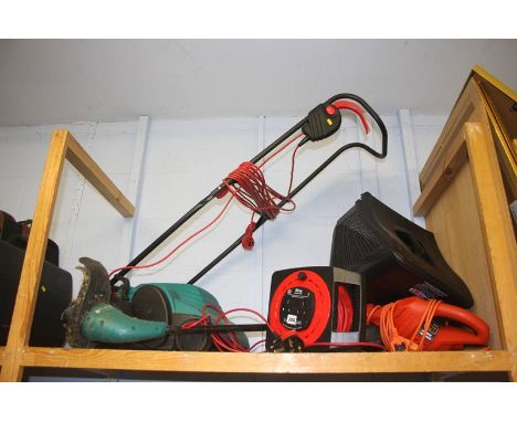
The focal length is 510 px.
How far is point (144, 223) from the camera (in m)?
2.167
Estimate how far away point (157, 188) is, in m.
2.246
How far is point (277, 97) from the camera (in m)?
2.281
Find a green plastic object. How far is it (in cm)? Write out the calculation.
Position in the image: (190, 302)
Edge pixels: (132, 287), (246, 336)
Size in pixels = sqrt((246 - 132)^2 + (336 - 287)^2) = 124 px
True size ≈ 37.6 cm
Distance from the camera = focal length * true size / size in pixels = 510 * 37.6 / 124 = 154.6 cm
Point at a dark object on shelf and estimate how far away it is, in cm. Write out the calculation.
Position in the image: (393, 256)
Edge pixels: (338, 220), (472, 305)
Size in pixels = sqrt((472 - 338)^2 + (305 - 220)^2) = 159 px
True size ≈ 48.9 cm
Distance from the camera = focal length * true size / size in pixels = 510 * 48.9 / 159 = 156.8 cm
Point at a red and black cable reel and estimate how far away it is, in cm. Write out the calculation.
Position in the image: (316, 309)
Edge pixels: (267, 316), (365, 303)
Size in pixels = sqrt((365 - 267)^2 + (316 - 303)^2) = 99 px
True size ≈ 27.4 cm
Distance from the camera = focal length * true size / size in pixels = 510 * 27.4 / 99 = 141.2 cm
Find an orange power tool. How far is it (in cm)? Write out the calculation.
Position in the image: (426, 325)
Edge pixels: (367, 319), (488, 331)
Size in pixels = sqrt((488 - 367)^2 + (331 - 319)^2) = 122 px
True size ≈ 34.7 cm
Distance from the camera = focal length * true size / size in pixels = 510 * 34.7 / 122 = 145.1 cm
